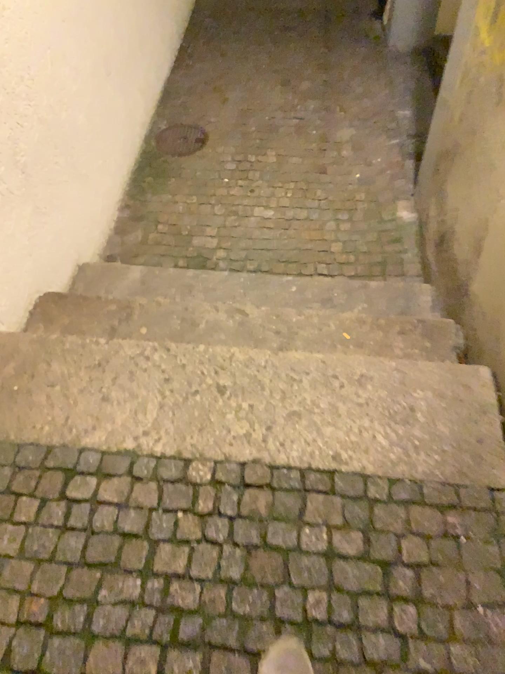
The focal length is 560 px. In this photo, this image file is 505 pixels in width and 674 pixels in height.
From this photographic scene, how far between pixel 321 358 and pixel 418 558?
1.91ft

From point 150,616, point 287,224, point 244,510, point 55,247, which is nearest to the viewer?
point 150,616

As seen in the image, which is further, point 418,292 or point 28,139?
point 418,292

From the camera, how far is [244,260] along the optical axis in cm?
248

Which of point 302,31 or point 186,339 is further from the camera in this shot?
point 302,31

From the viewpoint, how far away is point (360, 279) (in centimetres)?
235

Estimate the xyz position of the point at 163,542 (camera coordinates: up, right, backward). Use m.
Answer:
(-0.45, -0.19, -1.19)

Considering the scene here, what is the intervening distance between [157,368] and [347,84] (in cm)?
269

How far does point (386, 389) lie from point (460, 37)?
1240 millimetres

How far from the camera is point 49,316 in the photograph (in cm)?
189

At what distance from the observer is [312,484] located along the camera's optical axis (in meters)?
1.28

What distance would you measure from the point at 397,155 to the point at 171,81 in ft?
5.10

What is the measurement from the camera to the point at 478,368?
58.7 inches

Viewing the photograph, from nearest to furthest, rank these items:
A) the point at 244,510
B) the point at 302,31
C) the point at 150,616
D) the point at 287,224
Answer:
the point at 150,616 < the point at 244,510 < the point at 287,224 < the point at 302,31

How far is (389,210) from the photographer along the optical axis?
2719 millimetres

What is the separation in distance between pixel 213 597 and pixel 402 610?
370 millimetres

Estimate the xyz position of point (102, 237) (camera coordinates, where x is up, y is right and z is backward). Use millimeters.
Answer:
(427, -684, -2576)

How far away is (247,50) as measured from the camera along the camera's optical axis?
383cm

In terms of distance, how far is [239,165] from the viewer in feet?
9.82

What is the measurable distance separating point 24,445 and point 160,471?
35 centimetres

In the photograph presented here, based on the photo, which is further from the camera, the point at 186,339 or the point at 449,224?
the point at 449,224

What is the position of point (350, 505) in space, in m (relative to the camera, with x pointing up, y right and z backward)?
(-0.39, 0.22, -1.24)

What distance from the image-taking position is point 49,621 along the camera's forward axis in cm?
109
